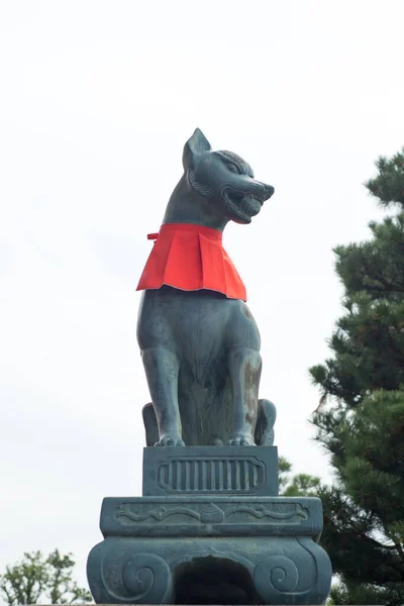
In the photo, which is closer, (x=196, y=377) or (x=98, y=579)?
(x=98, y=579)

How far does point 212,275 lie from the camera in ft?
17.0

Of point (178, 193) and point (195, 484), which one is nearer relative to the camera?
point (195, 484)

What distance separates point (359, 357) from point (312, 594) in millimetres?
8646

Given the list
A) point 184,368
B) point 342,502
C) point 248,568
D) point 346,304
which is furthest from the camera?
point 346,304

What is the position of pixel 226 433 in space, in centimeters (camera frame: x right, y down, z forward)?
(14, 76, 518)

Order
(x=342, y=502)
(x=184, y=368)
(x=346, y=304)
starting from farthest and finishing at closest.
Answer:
1. (x=346, y=304)
2. (x=342, y=502)
3. (x=184, y=368)

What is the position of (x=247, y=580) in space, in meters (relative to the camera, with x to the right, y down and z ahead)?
(0.23, 1.36, 4.34)

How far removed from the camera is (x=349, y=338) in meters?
13.1

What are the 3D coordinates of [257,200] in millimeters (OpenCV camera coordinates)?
(330, -614, 5312)

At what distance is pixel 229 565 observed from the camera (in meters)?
4.33

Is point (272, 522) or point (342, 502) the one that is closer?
point (272, 522)

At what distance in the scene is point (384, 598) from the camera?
33.6 ft

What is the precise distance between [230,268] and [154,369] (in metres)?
0.81

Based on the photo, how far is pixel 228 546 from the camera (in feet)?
14.3

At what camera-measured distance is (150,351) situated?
5047mm

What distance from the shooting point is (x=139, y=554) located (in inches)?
171

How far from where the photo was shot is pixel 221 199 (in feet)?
17.3

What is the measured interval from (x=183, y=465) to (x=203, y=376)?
0.66 metres

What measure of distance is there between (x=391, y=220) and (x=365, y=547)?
5.30 m

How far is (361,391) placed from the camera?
12758 millimetres

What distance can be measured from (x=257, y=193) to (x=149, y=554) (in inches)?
85.7

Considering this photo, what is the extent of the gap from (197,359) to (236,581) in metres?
1.25
